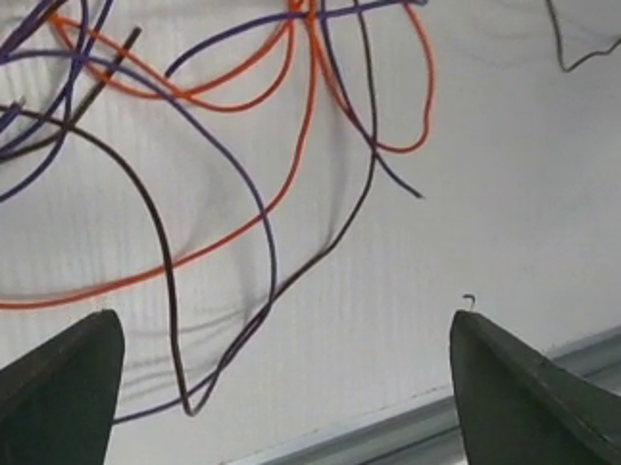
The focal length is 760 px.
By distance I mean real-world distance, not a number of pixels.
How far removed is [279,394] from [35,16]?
0.536 feet

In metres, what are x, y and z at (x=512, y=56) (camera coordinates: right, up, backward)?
(0.083, 0.074, -0.320)

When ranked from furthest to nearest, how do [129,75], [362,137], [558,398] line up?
[362,137] > [129,75] > [558,398]

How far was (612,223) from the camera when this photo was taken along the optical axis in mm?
386

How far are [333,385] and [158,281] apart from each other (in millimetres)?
94

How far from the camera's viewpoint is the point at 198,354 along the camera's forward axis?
0.879 feet

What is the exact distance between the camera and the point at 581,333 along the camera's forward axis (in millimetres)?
395

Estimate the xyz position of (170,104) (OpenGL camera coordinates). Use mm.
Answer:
(-47, 41, -241)

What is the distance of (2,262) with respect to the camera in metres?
0.222

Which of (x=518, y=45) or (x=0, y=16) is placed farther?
(x=518, y=45)

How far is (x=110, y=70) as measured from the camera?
228mm

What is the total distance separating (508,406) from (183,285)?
0.543ft

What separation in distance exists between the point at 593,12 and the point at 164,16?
20.4 centimetres

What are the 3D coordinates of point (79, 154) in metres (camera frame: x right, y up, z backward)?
(-0.072, 0.024, -0.228)

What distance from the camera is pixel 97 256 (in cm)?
23.8

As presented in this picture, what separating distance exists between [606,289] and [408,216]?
0.490 feet

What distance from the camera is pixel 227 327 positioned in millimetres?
272

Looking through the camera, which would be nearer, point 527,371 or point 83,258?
point 527,371

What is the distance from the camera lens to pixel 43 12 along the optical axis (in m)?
0.213

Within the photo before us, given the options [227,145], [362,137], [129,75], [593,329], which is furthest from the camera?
[593,329]

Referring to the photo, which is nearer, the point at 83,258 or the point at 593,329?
the point at 83,258

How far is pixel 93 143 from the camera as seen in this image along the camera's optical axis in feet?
0.753

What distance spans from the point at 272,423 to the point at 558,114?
0.615 feet
